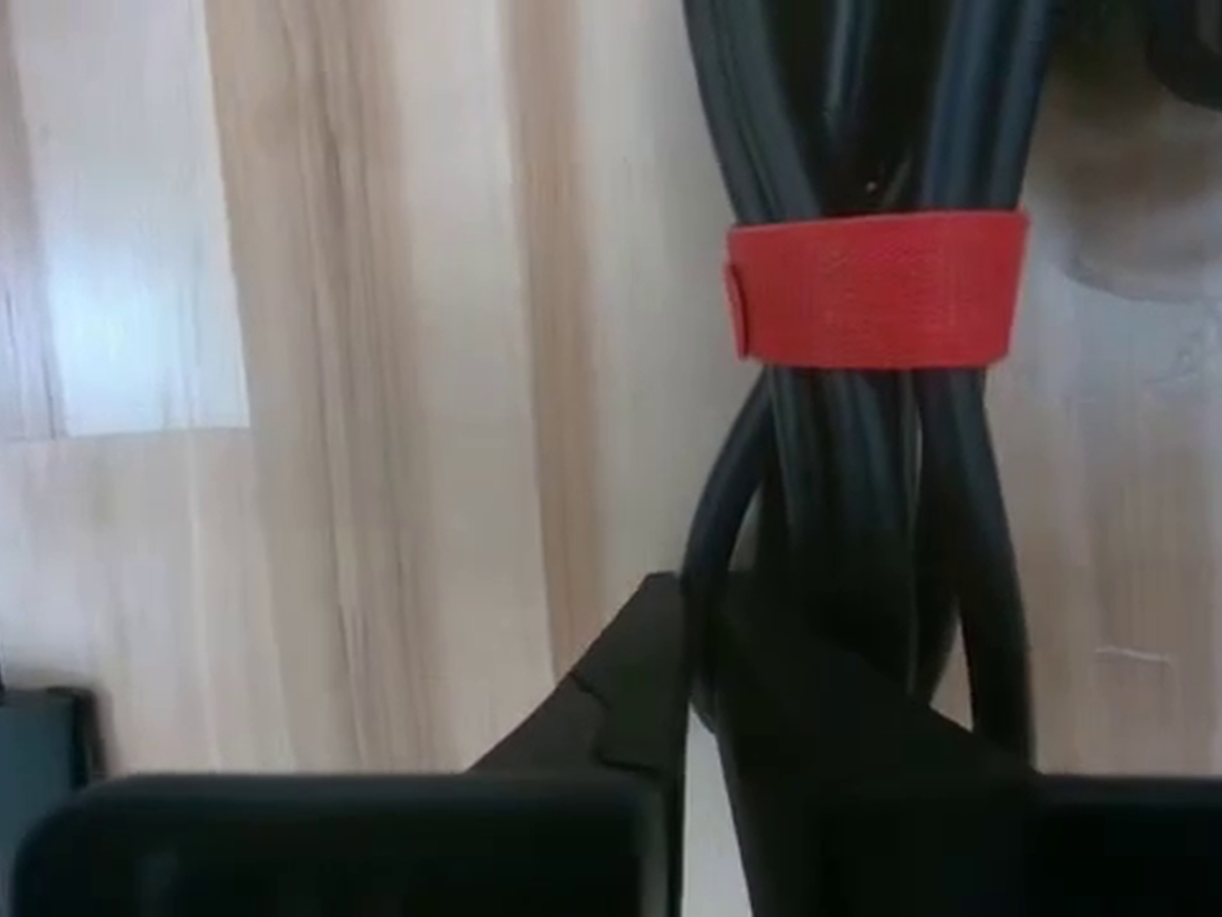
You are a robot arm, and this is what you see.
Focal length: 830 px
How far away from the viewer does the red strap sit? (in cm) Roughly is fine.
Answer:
8
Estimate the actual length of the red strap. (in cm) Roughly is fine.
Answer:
3
